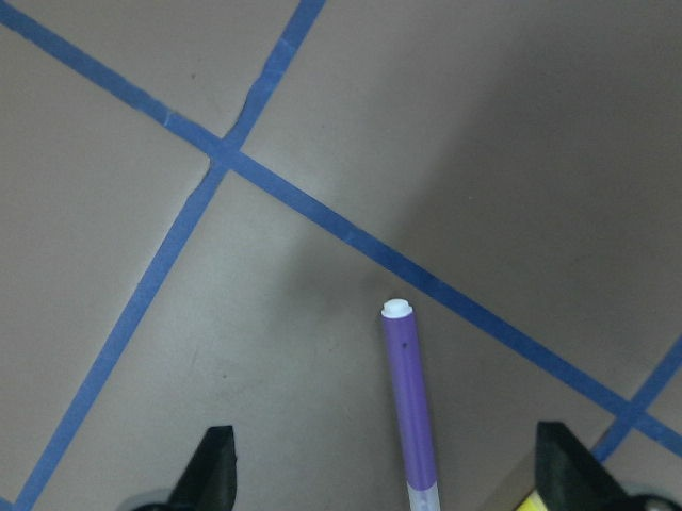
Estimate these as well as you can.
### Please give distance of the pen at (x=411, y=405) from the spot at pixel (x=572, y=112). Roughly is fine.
0.16 metres.

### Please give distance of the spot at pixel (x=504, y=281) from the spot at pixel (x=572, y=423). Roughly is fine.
0.08 metres.

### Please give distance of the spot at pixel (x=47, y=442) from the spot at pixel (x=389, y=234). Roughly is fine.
0.22 metres.

